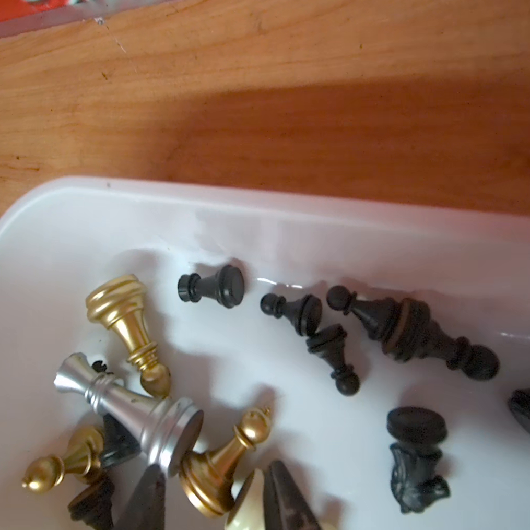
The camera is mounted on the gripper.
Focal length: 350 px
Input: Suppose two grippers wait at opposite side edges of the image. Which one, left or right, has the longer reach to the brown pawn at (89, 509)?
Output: right
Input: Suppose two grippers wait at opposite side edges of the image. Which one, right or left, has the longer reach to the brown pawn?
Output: right
